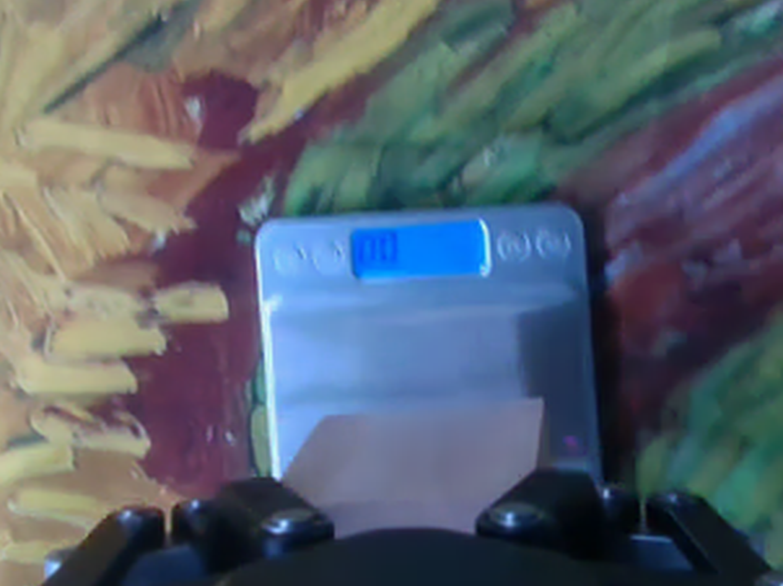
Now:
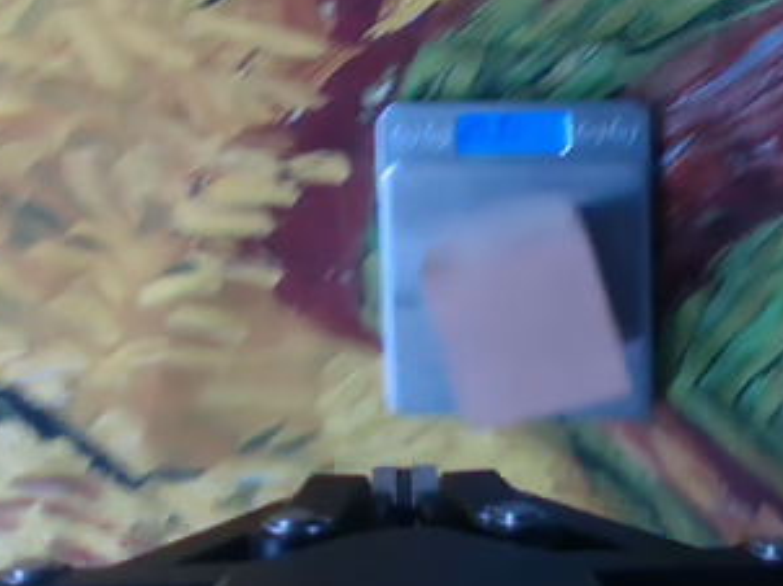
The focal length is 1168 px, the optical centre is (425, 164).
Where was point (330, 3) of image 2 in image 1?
[197, 101]
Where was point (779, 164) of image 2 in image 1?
[746, 274]
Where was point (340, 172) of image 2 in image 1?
[217, 307]
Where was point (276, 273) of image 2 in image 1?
[142, 440]
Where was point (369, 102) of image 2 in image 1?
[249, 218]
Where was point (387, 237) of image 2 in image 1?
[274, 383]
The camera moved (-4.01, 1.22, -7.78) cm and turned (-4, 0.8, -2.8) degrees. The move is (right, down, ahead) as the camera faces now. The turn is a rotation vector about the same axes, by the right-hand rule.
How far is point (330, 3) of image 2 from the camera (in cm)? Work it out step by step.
Same point in image 1: (197, 101)
Lens distortion: small
With the camera's turn undone = (197, 101) rotated by (4, -0.8, 2.8) degrees = (184, 7)
Shift in x = 184 − 330 = -146 px
Pixels from centre = 184 − 425 = -241 px
Depth = (focal length × move right − pixels from centre × move ahead) ÷ shift = (1168 × (-4.01) − (-241) × (-7.78)) ÷ (-146) = (-4683.68 − 1874.98) ÷ (-146) = -6558.66 ÷ (-146) = 44.9 cm
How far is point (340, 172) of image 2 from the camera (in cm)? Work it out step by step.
Same point in image 1: (217, 307)
Lens distortion: small
With the camera's turn undone = (217, 307) rotated by (4, -0.8, 2.8) degrees = (197, 214)
Shift in x = 197 − 340 = -143 px
Pixels from centre = 197 − 425 = -228 px
Depth = (focal length × move right − pixels from centre × move ahead) ÷ shift = (1168 × (-4.01) − (-228) × (-7.78)) ÷ (-143) = (-4683.68 − 1773.84) ÷ (-143) = -6457.52 ÷ (-143) = 45.2 cm
